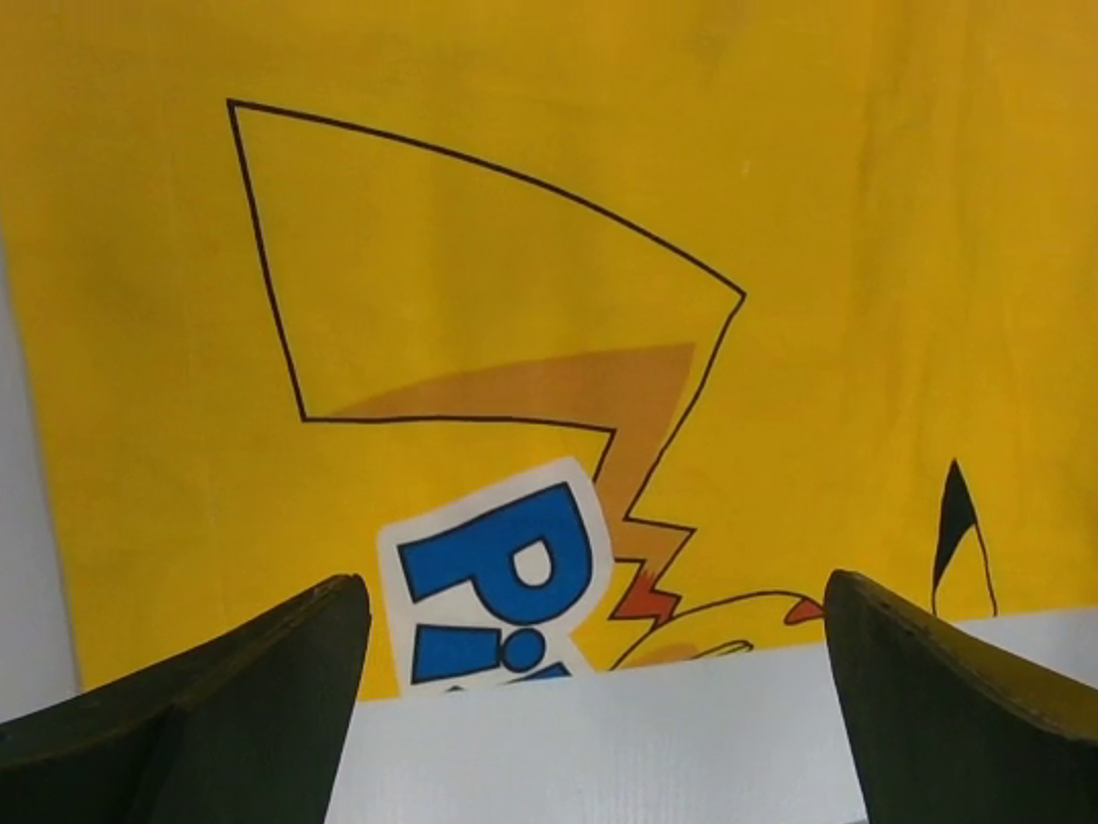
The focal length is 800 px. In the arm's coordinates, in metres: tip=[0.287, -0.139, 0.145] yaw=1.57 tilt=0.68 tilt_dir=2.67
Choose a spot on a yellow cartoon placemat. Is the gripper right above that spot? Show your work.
Yellow cartoon placemat: pixel (588, 325)
Going straight down, the gripper lands at: (467, 448)
Error right in the image: about 0.042 m
Error up in the image: about 0.039 m
Image right, in the arm's axes = (cos(yaw), sin(yaw)) = (cos(1.57), sin(1.57)) = (0.001, 1.000)
Image up, in the arm's axes = (-sin(yaw), cos(yaw)) = (-1.000, 0.001)
Move = error right * image right + error up * image up = 0.042 * (0.001, 1.000) + 0.039 * (-1.000, 0.001) = (-0.039, 0.042) m
New position = tip + move = (0.287, -0.139) + (-0.039, 0.042) = (0.248, -0.097) m
Length of the move = sqrt((-0.039)^2 + 0.042^2) = 0.057 m
Lined up (within 0.02 m)? 0.057 >= 0.02, so no
